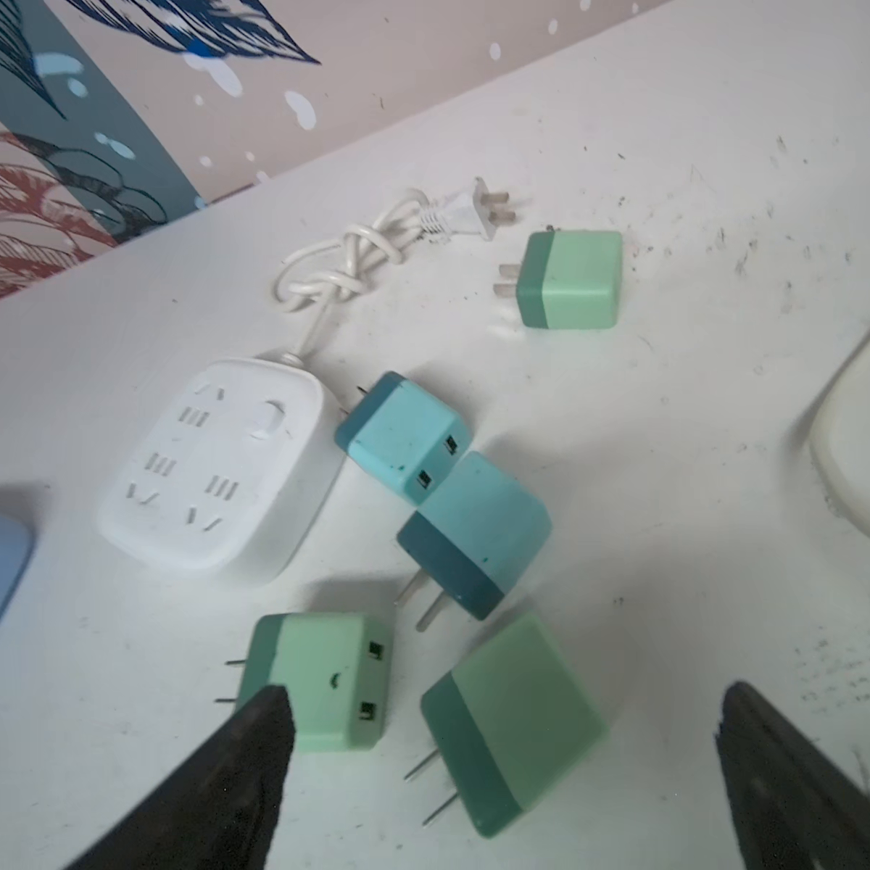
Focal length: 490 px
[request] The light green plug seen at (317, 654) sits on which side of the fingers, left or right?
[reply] left
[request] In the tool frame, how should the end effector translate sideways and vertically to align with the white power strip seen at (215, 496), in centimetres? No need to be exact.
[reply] left 12 centimetres, down 3 centimetres
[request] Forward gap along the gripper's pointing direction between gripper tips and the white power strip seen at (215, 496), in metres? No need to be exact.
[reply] 0.11 metres
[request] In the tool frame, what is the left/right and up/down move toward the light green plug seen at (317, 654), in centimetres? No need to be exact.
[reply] left 6 centimetres, down 5 centimetres
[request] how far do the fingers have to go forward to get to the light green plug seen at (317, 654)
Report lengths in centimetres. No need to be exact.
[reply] 6 centimetres
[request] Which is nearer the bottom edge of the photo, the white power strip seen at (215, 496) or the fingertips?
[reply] the fingertips
